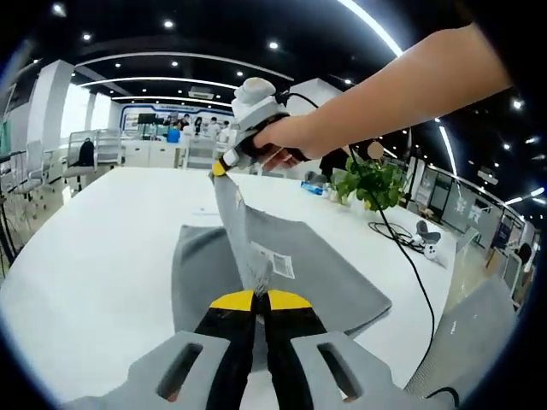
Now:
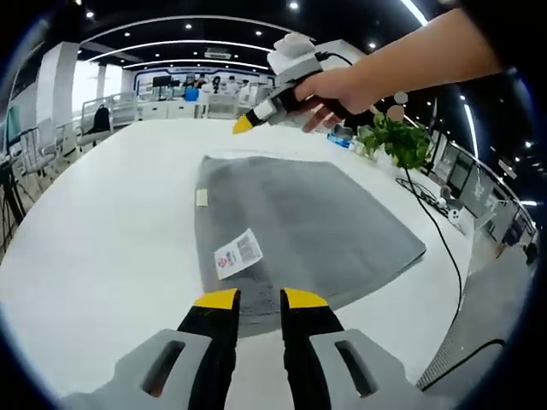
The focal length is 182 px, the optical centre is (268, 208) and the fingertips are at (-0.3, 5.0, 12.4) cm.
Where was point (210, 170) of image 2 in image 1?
[187, 241]
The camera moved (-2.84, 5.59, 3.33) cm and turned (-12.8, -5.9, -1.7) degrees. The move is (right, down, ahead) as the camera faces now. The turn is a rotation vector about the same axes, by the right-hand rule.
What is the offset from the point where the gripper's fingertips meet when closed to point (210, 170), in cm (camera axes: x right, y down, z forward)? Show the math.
In image 1: (187, 241)
Lens distortion: too large to triangulate
Depth ~ 33.7 cm
Right of the camera ~ -11.2 cm
Down from the camera ~ -7.4 cm
From the fingertips = (right, down, depth) - fingertips = (-11.2, -7.4, 33.7) - (-0.3, 5.0, 12.4) = (-10.9, -12.4, 21.3) cm
Between the fingers? no
